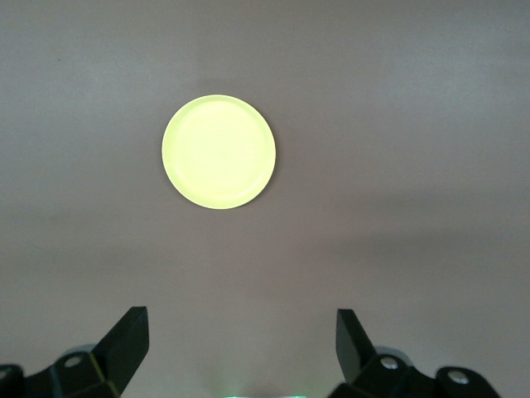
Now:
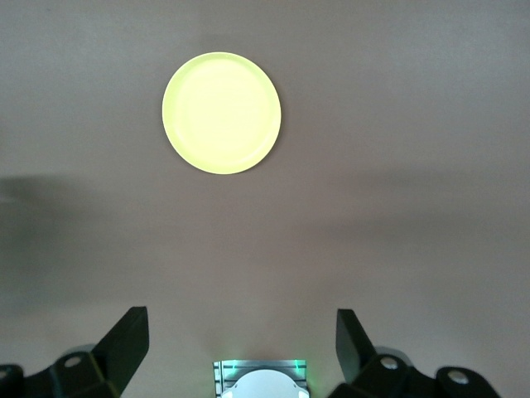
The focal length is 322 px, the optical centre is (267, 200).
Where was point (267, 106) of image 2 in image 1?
[263, 143]
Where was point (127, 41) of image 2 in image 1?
[129, 86]
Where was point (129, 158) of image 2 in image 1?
[130, 195]
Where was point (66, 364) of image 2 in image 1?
on the gripper
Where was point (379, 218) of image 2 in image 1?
[375, 249]
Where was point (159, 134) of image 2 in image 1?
[159, 172]
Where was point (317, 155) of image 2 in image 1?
[312, 189]
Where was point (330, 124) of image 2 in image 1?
[323, 159]
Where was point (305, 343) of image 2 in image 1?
[305, 378]
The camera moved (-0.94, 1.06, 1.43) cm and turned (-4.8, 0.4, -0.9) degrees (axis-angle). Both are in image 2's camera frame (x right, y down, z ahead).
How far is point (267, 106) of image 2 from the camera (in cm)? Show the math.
Match in image 1: (263, 143)
Lens distortion: small
With the camera's turn undone = (263, 143) rotated by (4.8, -0.4, 0.9) degrees = (262, 115)
Parallax in y = 115 - 106 = 9 px, too small to triangulate
Depth by eye ≈ 50.6 cm
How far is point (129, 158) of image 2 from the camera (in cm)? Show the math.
Match in image 1: (130, 195)
Lens distortion: small
With the camera's turn undone = (130, 195) rotated by (4.8, -0.4, 0.9) degrees = (127, 166)
Parallax in y = 166 - 158 = 8 px, too small to triangulate
Depth by eye ≈ 53.6 cm
